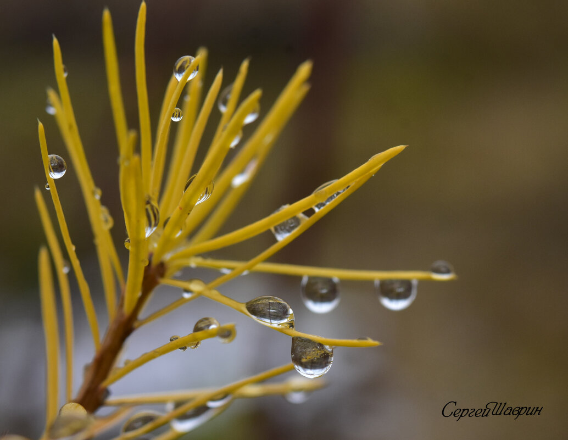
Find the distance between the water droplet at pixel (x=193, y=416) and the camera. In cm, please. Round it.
6 cm
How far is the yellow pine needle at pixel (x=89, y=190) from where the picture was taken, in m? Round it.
0.05 m
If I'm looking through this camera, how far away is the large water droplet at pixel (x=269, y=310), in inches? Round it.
2 in
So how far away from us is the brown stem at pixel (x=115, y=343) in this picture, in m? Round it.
0.06 m
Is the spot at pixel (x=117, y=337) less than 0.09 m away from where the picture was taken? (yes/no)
Yes
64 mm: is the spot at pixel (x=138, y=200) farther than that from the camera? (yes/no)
No
